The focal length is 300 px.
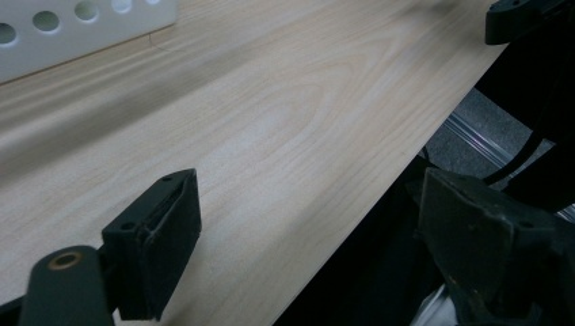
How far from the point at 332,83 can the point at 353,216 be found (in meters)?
0.079

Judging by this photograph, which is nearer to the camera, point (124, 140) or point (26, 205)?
point (26, 205)

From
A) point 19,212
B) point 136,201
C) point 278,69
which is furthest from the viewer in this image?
point 278,69

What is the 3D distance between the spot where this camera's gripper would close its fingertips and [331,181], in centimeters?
2.4

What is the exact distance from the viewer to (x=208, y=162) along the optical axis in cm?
12.5

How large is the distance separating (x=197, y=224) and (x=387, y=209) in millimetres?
168

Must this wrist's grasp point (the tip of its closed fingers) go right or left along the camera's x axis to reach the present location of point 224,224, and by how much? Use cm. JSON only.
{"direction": "left", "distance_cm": 3.4}

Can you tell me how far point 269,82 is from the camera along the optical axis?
15.6cm

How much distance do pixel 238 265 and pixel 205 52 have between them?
0.110 metres

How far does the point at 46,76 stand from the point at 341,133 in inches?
5.32

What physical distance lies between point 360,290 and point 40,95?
197mm

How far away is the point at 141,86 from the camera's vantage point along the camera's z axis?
135mm

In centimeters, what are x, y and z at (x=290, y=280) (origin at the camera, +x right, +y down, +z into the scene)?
(0.1, 4.4, 11.0)

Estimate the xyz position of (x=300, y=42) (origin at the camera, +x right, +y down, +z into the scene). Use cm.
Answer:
(0.8, -7.3, 17.8)

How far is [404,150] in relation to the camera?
0.512ft

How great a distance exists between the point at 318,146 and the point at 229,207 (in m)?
0.052

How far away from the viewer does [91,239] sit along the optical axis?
0.100 metres

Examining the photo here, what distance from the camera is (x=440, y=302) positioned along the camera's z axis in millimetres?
201

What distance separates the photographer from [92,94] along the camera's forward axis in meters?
0.127

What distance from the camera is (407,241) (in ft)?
0.716

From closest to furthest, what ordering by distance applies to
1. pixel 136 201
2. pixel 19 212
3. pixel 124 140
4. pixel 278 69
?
pixel 136 201, pixel 19 212, pixel 124 140, pixel 278 69

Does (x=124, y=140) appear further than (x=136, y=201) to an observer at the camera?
Yes

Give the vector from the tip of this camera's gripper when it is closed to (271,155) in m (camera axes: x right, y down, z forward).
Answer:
(-0.017, -0.011, 0.021)

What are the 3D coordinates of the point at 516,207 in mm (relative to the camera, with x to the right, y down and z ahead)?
(52, 10, 66)

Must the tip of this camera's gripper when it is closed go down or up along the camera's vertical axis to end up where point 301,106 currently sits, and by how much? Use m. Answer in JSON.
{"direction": "up", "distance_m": 0.037}

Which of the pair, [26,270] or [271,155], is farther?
[271,155]

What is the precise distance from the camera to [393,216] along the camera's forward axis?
22.7 cm
